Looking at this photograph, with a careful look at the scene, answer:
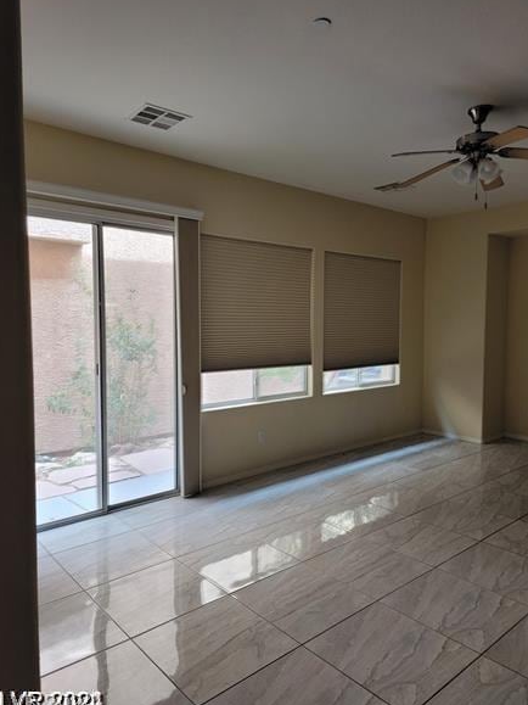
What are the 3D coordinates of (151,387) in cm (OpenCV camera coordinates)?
(-96, 30, 412)

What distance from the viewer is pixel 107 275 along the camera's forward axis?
3.84 m

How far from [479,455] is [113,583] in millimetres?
4272

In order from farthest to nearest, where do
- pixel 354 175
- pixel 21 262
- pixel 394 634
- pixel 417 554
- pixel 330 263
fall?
pixel 330 263 > pixel 354 175 > pixel 417 554 > pixel 394 634 > pixel 21 262

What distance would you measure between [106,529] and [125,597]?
976mm

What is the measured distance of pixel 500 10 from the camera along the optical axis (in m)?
2.12

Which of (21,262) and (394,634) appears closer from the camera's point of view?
(21,262)

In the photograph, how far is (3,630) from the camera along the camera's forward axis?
3.69 feet

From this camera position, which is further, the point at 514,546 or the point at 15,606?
the point at 514,546

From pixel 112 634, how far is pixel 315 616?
103 centimetres

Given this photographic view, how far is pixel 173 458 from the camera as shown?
428 centimetres

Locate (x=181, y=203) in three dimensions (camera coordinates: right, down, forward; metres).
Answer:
(-0.71, -1.29, 4.17)

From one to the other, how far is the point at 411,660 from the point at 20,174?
245cm

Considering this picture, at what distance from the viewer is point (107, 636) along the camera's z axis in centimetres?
238

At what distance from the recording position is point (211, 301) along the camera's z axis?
14.5ft

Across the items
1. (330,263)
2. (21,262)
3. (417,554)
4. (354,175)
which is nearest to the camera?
(21,262)

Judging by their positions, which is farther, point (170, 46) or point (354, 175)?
point (354, 175)

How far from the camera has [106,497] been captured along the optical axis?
3.88 m

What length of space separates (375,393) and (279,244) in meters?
2.34

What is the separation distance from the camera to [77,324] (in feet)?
12.1

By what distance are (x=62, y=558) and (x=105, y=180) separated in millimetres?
2733

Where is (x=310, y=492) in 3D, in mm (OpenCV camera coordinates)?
(422, 1261, 4323)

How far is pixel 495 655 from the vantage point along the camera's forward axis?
2213 millimetres
